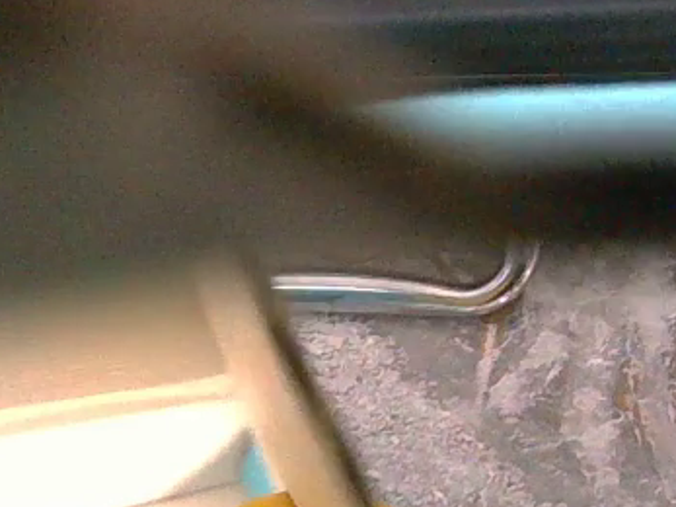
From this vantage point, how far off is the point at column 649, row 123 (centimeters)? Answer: 17.8 centimeters.
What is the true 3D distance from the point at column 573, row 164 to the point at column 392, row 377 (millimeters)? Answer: 69 millimeters.
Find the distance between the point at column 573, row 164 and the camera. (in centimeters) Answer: 19.0 centimeters.
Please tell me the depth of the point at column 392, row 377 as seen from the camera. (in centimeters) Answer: 18.4 centimeters.
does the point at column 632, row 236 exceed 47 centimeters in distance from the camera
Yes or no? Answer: No.
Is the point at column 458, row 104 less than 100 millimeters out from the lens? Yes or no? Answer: No.
